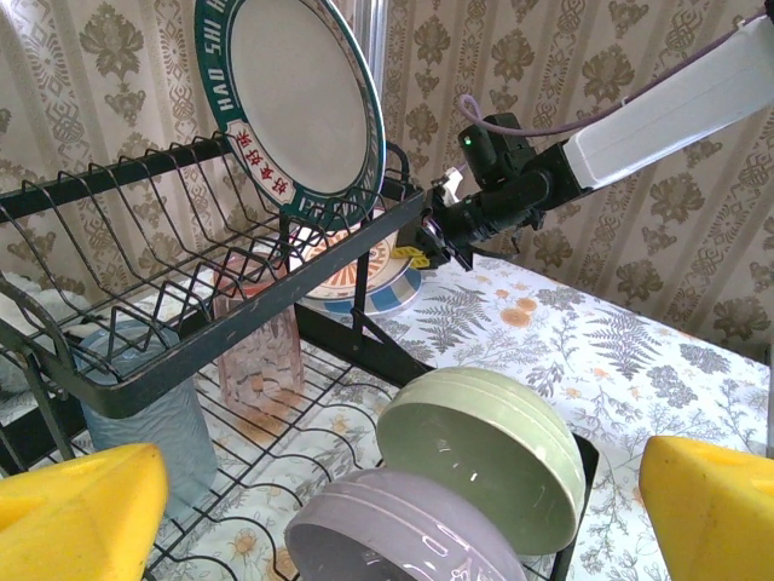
1. With this view, which vertical direction should the gripper go to avoid bumping into the plate at pixel (286, 78)?
Down
2. From the camera's point of view, does the bowl at pixel (380, 523) need to move closer or farther to get to the plate at pixel (286, 78)?
Farther
3. In the frame, are the jaws right or left of the plate at pixel (286, 78)?
Right
4. To bring the bowl at pixel (380, 523) over to the plate at pixel (286, 78), does the robot need to move it down or up in the image?
Up
